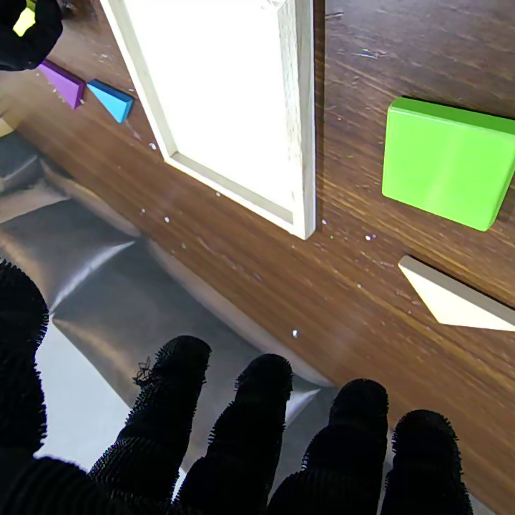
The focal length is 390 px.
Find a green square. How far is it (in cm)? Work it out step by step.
Pixel: (454, 147)
Opposite edges: (386, 134), (510, 179)
Apparent span = sqrt((510 - 386)^2 + (179 - 134)^2) = 132 px
Real span: about 5.0 cm
Depth = focal length * real span / apparent span = 390 * 5.0 / 132 = 14.8 cm
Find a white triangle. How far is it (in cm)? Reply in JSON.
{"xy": [460, 306], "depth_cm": 21.2}
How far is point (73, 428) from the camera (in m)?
0.57
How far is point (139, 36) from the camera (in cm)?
26.5
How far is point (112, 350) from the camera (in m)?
0.61
